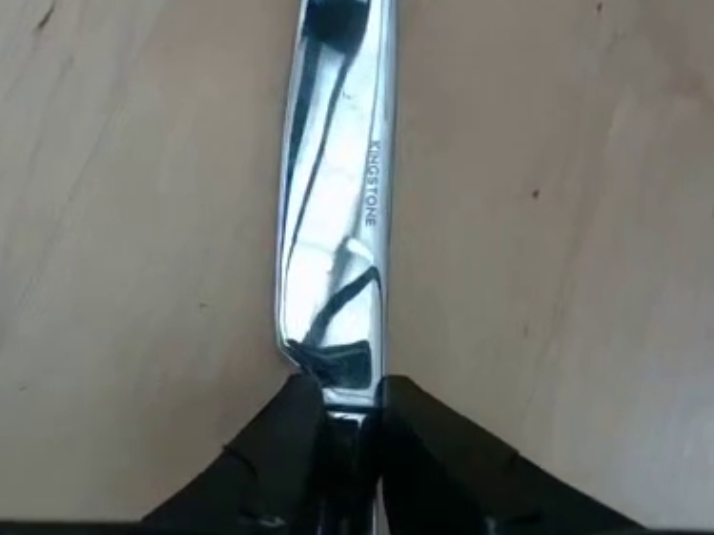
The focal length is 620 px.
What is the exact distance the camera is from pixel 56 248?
10.6cm

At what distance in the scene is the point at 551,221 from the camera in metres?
0.134

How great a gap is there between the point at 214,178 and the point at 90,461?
0.057 meters

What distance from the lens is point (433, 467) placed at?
72 millimetres

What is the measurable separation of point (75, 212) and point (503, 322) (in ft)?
0.279

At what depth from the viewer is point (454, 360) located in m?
0.121

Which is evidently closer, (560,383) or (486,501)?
(486,501)

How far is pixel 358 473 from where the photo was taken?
0.323 ft

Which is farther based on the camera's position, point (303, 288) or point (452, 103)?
point (452, 103)

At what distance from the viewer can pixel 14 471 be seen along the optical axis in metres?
0.096

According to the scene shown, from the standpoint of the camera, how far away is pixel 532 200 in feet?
0.438

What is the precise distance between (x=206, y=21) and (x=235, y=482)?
9.5 cm

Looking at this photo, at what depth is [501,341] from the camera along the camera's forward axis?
125 mm

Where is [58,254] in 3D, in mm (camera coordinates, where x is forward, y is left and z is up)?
(106, 54, 3)

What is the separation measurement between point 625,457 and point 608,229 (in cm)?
4.6

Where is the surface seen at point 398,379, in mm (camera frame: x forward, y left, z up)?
(102, -7, -19)

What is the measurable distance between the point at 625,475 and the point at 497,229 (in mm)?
54

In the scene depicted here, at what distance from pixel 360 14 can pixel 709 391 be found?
10.2 centimetres

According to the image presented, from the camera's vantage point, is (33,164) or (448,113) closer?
(33,164)

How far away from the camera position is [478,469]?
0.070m

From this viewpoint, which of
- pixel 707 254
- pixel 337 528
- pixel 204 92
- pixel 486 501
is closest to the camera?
pixel 486 501

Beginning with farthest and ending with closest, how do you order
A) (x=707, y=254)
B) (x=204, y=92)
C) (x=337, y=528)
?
(x=707, y=254), (x=204, y=92), (x=337, y=528)

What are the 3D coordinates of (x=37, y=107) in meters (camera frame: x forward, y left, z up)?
(0.111, 0.061, 0.030)
